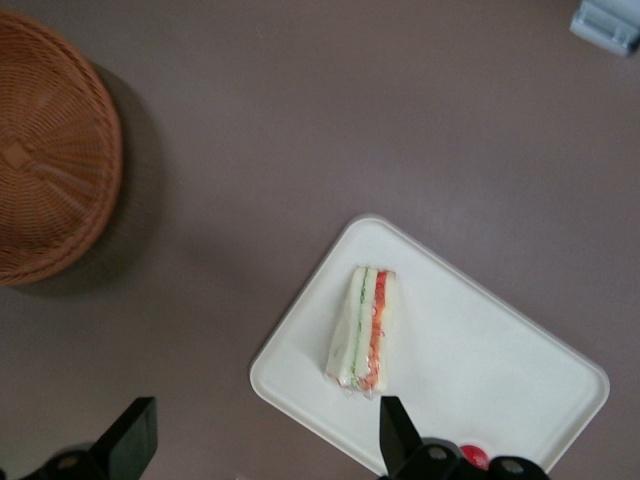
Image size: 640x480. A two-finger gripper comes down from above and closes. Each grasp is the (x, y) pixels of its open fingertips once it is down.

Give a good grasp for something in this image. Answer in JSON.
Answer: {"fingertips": [[330, 337], [395, 359]]}

